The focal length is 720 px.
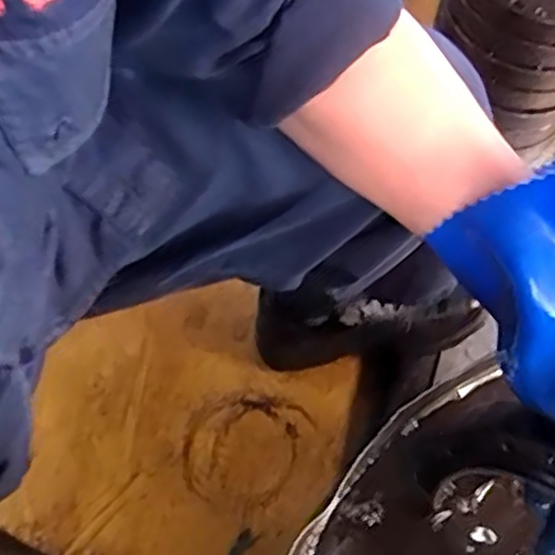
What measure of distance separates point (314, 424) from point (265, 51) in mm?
547

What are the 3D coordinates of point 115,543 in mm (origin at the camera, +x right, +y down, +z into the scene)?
(-157, 264, 776)

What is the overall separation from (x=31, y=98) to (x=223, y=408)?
577mm

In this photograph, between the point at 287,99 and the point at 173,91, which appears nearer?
the point at 287,99

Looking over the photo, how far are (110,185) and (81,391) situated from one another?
0.45 metres

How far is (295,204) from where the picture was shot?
41.9 cm

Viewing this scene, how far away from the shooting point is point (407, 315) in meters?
0.77

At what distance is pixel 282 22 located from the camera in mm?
332

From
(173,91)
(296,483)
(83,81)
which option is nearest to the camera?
(83,81)

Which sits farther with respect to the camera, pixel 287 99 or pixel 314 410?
pixel 314 410

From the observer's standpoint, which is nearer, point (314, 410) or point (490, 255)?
point (490, 255)

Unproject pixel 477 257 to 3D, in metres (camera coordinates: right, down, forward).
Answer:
(0.098, -0.009, 0.343)

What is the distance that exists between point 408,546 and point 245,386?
1.367 feet

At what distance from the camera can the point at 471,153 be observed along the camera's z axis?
33.6cm

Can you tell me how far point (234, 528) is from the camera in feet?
2.52

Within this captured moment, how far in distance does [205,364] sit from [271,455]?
0.422 ft

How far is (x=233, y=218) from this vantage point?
0.45m

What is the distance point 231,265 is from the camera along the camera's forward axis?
0.47m

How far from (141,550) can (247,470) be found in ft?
0.41

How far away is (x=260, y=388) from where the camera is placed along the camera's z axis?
0.83 m

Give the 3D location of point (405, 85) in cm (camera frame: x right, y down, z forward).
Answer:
(6.2, -9.3, 33.8)

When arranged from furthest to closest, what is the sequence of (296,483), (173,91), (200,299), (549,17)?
(200,299) > (296,483) > (549,17) > (173,91)

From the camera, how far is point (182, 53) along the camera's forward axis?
0.35 m
